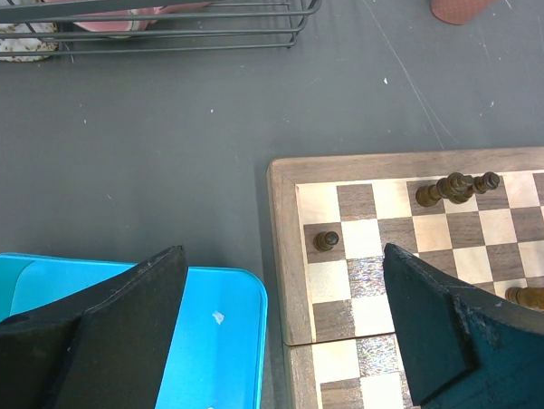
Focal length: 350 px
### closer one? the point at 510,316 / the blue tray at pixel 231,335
the point at 510,316

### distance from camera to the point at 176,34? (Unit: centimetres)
approx. 29.0 centimetres

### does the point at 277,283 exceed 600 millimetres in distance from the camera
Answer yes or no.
no

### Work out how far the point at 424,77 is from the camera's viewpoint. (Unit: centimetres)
approx. 34.6 centimetres

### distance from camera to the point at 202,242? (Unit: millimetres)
approx. 289 millimetres

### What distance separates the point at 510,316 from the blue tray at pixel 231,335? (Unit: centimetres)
approx. 23.1 centimetres

